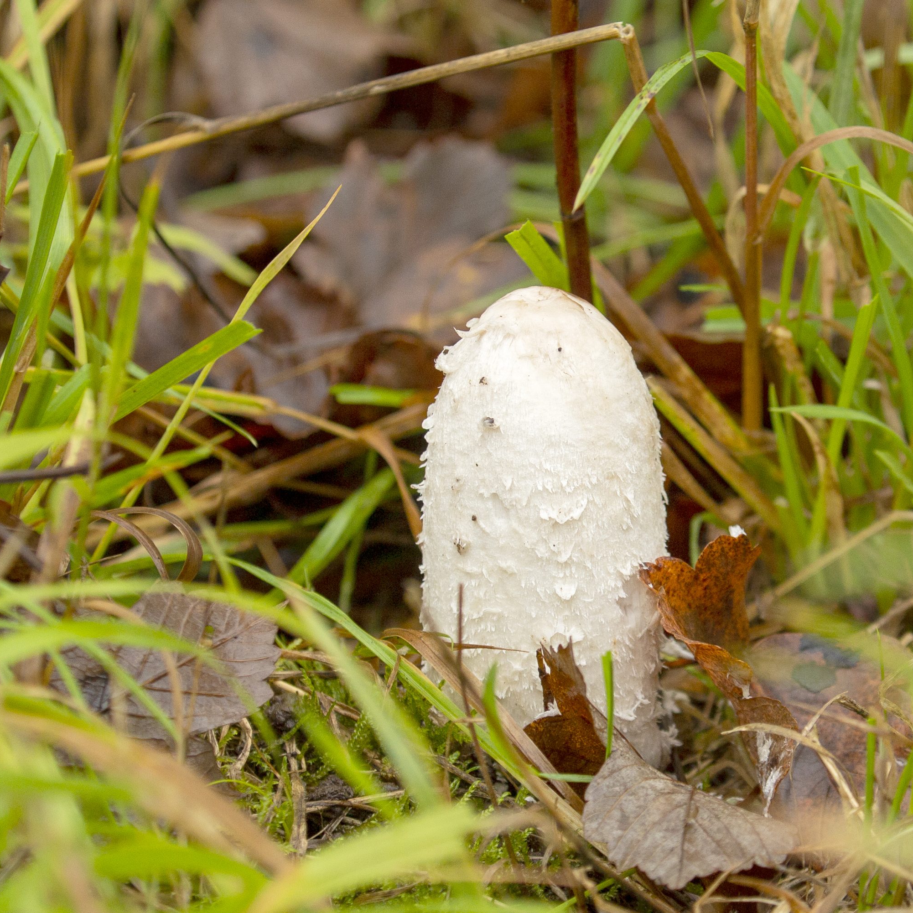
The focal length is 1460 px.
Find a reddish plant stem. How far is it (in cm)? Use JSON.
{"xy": [682, 166], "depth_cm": 33.7}
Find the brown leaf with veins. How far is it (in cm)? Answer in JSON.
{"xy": [721, 635], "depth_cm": 32.0}
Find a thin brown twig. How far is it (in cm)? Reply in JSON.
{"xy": [336, 97], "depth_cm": 33.8}
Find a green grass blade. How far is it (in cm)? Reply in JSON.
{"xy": [35, 282], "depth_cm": 29.7}
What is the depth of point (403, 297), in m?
0.484
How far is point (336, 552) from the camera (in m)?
0.374
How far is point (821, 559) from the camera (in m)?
0.351
